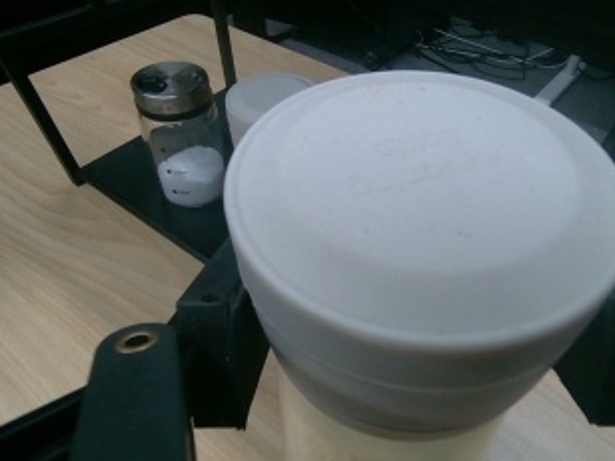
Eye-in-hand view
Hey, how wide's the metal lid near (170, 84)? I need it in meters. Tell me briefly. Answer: About 0.053 m, judging by the image.
